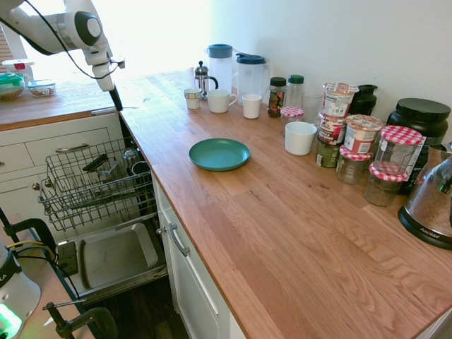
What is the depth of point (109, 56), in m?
0.85
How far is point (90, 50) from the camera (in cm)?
82.6
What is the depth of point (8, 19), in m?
0.62
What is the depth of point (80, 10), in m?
0.74
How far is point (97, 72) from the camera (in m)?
0.82
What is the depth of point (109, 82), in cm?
83.7
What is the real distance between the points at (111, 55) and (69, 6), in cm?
16.0
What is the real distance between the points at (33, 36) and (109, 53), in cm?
19.7
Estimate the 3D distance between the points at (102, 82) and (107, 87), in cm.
1.8
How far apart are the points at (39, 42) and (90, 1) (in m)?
0.19
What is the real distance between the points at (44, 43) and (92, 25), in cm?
13.4
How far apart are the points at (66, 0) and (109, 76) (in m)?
0.22
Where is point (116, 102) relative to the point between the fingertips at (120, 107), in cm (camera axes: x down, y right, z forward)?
-1.4, -0.2, -2.8
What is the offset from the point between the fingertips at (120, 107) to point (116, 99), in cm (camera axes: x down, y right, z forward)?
-2.2, 0.1, -3.4
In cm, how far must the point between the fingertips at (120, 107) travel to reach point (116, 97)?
4.6
